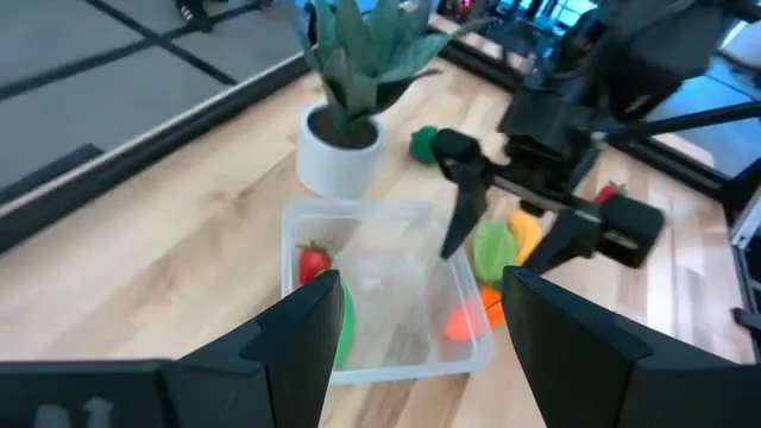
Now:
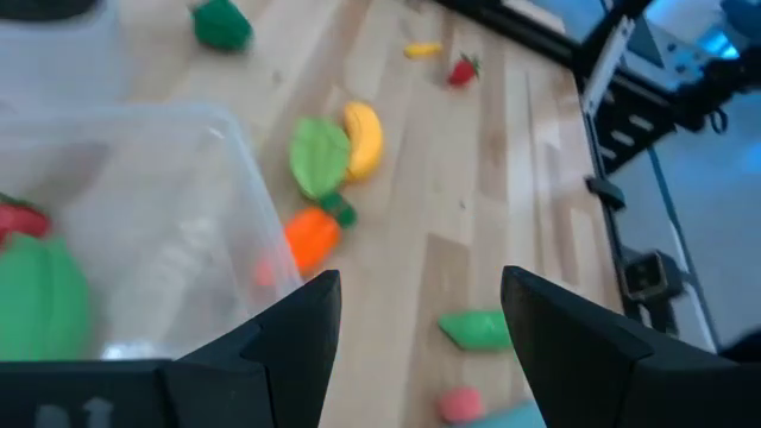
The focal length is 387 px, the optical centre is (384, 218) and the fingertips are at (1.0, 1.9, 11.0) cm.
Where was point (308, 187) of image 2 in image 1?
[483, 272]
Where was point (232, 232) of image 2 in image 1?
[432, 292]
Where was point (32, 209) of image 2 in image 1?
[328, 257]
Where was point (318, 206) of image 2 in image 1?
[490, 286]
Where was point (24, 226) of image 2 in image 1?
[324, 265]
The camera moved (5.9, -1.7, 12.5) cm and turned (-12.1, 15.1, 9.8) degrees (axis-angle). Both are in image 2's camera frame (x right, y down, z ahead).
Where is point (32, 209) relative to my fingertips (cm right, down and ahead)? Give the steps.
In image 1: (328, 257)
Lens distortion: small
Without the rotation = (328, 257) rotated by (12.1, -15.1, -9.8) degrees = (218, 194)
Disparity in x = 218 - 32 = 186 px
Pixels from centre = 218 - 384 = -166 px
Depth = (focal length * move right - pixels from centre * move ahead) / disparity = (387 * 5.9 - (-166) * 12.5) / 186 = (2283.3 - (-2075)) / 186 = 4358.3 / 186 = 23.4 cm
Right of the camera ≈ -21.6 cm
Down from the camera ≈ -0.5 cm
From the fingertips = (right, down, depth) - fingertips = (-21.6, -0.5, 23.4) - (1.0, 1.9, 11.0) = (-22.6, -2.4, 12.4) cm
Would closing now pinch that exact spot? no
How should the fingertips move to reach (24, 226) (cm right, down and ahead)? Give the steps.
In image 1: (324, 265)
Lens distortion: small
Without the rotation = (324, 265) rotated by (12.1, -15.1, -9.8) degrees = (216, 203)
Disparity in x = 216 - 24 = 192 px
Pixels from centre = 216 - 384 = -168 px
Depth = (focal length * move right - pixels from centre * move ahead) / disparity = (387 * 5.9 - (-168) * 12.5) / 192 = (2283.3 - (-2100)) / 192 = 4383.3 / 192 = 22.8 cm
Right of the camera ≈ -21.5 cm
Down from the camera ≈ 0.5 cm
From the fingertips = (right, down, depth) - fingertips = (-21.5, 0.5, 22.8) - (1.0, 1.9, 11.0) = (-22.5, -1.4, 11.8) cm
Would closing now pinch that exact spot? no
